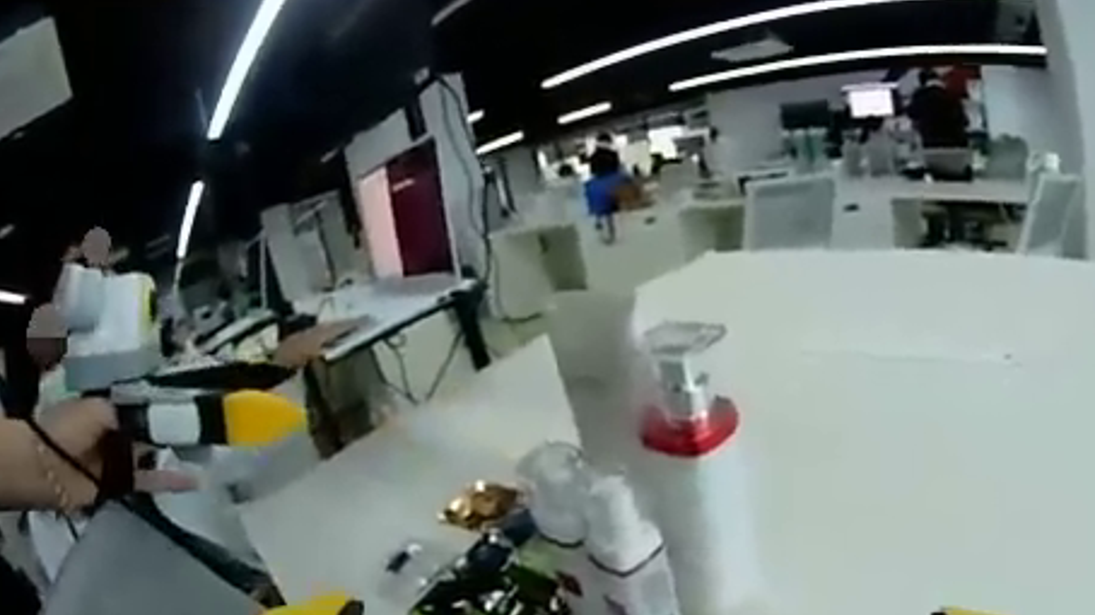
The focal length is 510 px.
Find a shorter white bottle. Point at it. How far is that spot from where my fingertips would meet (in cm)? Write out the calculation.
Where the fingertips would meet: at (666, 580), depth ≈ 12.8 cm
Shorter white bottle: at (635, 608), depth ≈ 21.6 cm
Ahead = object depth − fingertip depth = 21.6 − 12.8 = 8.8 cm
Right of the fingertips ≈ -0.6 cm
Down from the fingertips ≈ 5.3 cm
Straight-line distance = √(ahead² + right² + down²) = √(8.8² + (-0.6)² + 5.3²) = 10.3 cm
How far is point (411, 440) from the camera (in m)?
0.584
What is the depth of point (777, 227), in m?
1.840
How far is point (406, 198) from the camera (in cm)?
76.2
